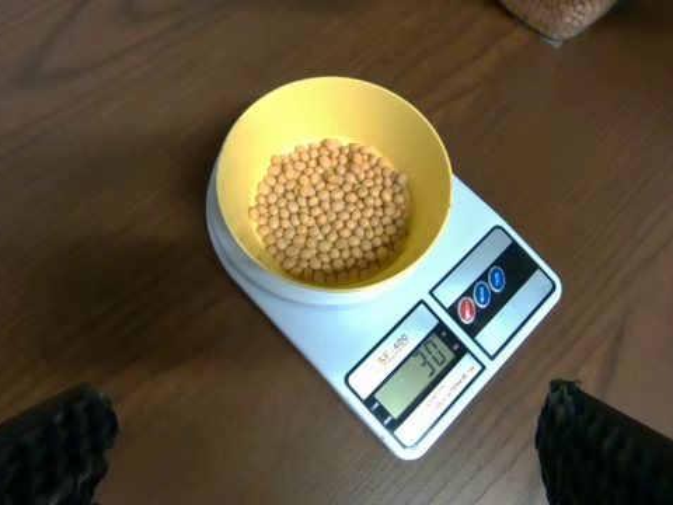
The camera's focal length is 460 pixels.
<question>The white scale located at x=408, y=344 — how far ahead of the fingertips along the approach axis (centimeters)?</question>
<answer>14.7</answer>
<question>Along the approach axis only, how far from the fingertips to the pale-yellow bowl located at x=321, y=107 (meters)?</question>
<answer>0.201</answer>
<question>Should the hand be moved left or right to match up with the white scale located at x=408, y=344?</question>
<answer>right</answer>
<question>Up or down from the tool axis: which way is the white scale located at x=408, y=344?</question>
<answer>down</answer>
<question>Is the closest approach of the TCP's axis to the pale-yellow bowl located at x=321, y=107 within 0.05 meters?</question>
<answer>Yes.</answer>
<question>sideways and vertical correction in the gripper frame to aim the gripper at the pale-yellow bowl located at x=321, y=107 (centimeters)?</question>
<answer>0.5 left / 3.3 up</answer>
